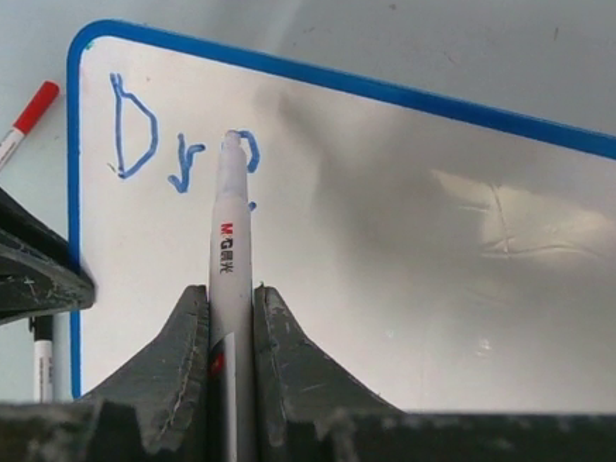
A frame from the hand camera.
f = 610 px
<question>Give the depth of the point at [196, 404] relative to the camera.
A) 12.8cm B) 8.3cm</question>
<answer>B) 8.3cm</answer>
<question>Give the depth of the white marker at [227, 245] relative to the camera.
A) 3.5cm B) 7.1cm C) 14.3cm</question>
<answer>C) 14.3cm</answer>
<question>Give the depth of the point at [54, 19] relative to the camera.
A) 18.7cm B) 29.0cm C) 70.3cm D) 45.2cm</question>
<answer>D) 45.2cm</answer>
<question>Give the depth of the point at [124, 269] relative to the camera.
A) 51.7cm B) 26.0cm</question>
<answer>B) 26.0cm</answer>
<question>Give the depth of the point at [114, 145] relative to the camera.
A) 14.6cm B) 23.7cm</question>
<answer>B) 23.7cm</answer>
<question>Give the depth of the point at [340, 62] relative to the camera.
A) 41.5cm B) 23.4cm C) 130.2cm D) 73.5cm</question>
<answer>A) 41.5cm</answer>
